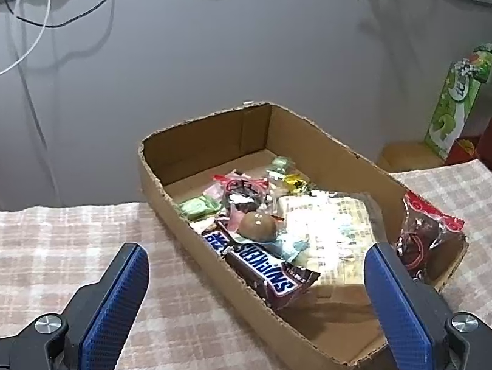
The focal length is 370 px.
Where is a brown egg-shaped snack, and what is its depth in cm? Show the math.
Pixel: (258, 227)
Opposite edges: (240, 222), (277, 231)
Size in pixels = sqrt((277 - 240)**2 + (231 - 222)**2) = 38 px
True size ~ 2.7 cm
Distance = focal length * true size / size in pixels = 370 * 2.7 / 38 = 26.3 cm
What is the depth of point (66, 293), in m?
0.249
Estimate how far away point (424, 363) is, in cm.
6.6
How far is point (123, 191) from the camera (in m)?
0.799
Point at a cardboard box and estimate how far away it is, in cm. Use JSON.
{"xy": [325, 359], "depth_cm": 17.9}
